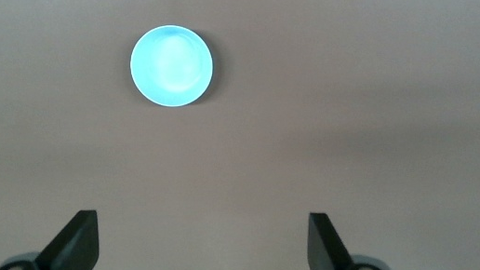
Side of the blue bowl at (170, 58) with respect to the end effector: left or right? Going by the photo, left.
Is the gripper going to be short of the blue bowl even after moving 820 mm in the direction it points? Yes or no? no
From the hand camera, give the blue bowl's vertical offset from the gripper centerline. Should be 62 mm up.
